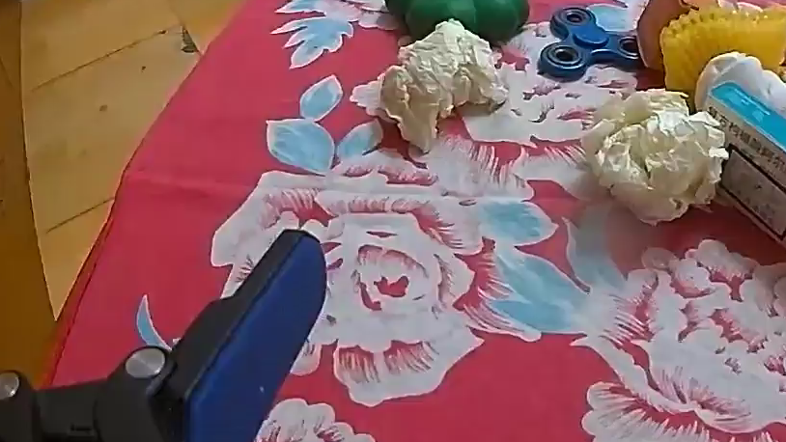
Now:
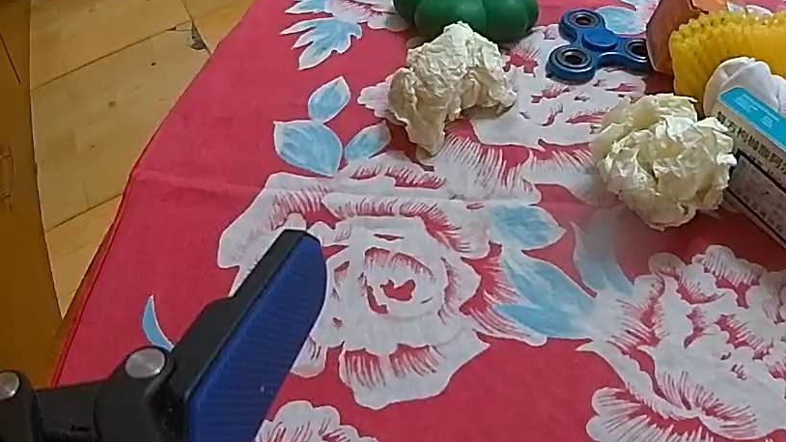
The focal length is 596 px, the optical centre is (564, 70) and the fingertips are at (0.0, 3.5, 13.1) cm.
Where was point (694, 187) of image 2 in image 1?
[686, 181]
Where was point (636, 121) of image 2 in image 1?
[628, 116]
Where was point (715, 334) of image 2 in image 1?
[710, 328]
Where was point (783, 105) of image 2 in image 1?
[774, 100]
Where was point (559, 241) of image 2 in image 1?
[552, 237]
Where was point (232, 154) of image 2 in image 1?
[224, 155]
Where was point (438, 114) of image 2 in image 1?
[430, 111]
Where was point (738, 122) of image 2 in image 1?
[729, 116]
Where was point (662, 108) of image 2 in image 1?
[654, 104]
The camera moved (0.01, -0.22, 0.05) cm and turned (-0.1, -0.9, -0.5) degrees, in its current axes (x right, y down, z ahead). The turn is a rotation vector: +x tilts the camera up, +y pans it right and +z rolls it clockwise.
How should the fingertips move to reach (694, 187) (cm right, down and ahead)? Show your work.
In image 1: (686, 181)
Lens distortion: small
Without the rotation = (686, 181) rotated by (0.1, 0.9, 0.5) degrees = (695, 181)
Parallax in y = 181 - 187 = -6 px, too small to triangulate
Depth by eye ≈ 24.5 cm
Right of the camera ≈ 5.5 cm
Down from the camera ≈ 5.0 cm
Offset = (right, down, depth) - fingertips = (5.5, 5.0, 24.5) - (0.0, 3.5, 13.1) = (5.5, 1.5, 11.4) cm
Between the fingers? no
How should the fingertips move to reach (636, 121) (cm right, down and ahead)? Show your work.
In image 1: (628, 116)
Lens distortion: small
Without the rotation = (628, 116) rotated by (0.1, 0.9, 0.5) degrees = (637, 116)
Parallax in y = 116 - 121 = -5 px, too small to triangulate
Depth by eye ≈ 28.0 cm
Right of the camera = (x - centre x) · depth / focal length = (636 - 564) · 28.0 / 596 = 3.4 cm
Down from the camera = (y - centre y) · depth / focal length = (121 - 70) · 28.0 / 596 = 2.4 cm
Offset = (right, down, depth) - fingertips = (3.4, 2.4, 28.0) - (0.0, 3.5, 13.1) = (3.4, -1.1, 14.9) cm
Between the fingers? no
